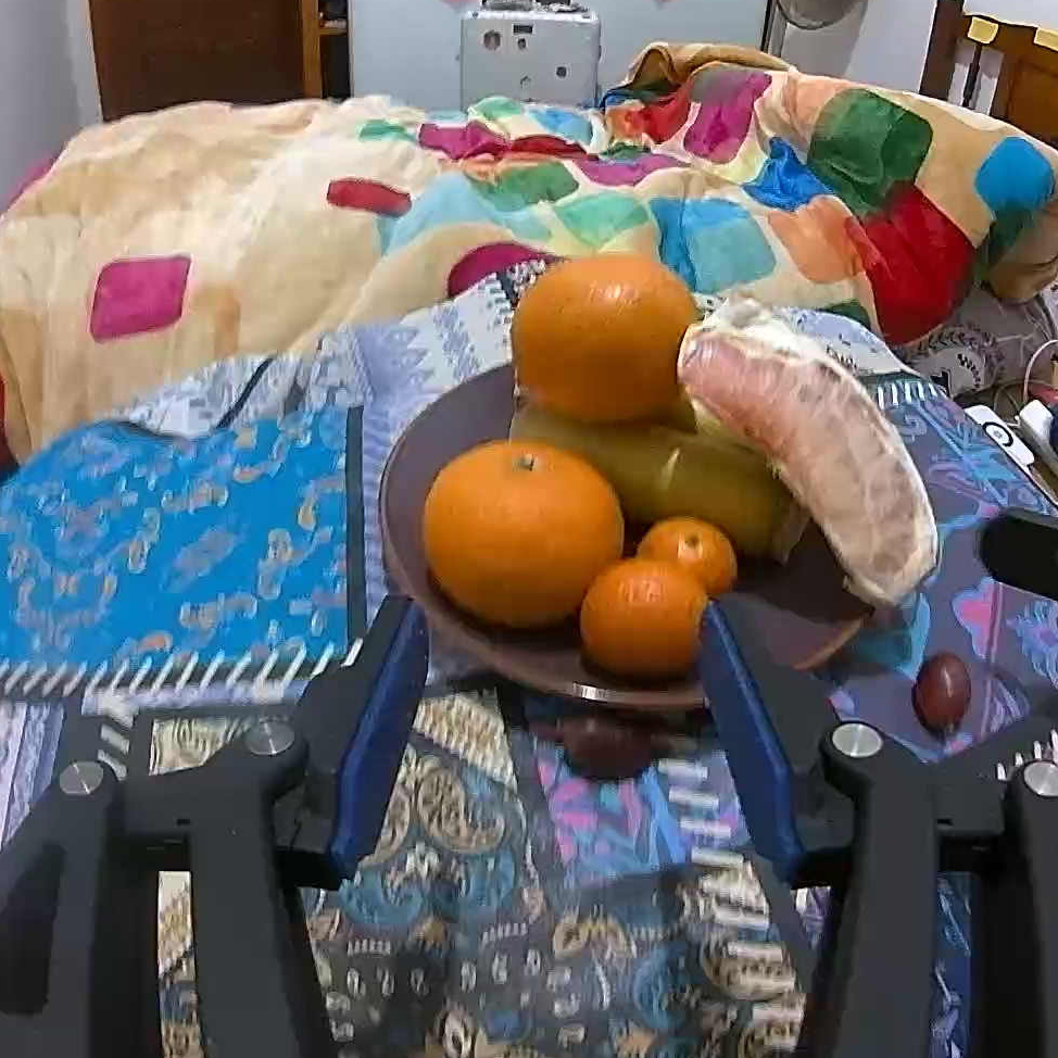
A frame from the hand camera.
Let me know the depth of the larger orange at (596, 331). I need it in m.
about 0.209m
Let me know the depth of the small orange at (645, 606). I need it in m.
about 0.175m
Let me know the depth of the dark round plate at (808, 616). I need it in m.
about 0.208m
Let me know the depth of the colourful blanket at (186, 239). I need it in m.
about 0.497m
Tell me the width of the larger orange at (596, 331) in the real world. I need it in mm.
about 56mm
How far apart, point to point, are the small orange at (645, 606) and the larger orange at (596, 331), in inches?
about 3.4in
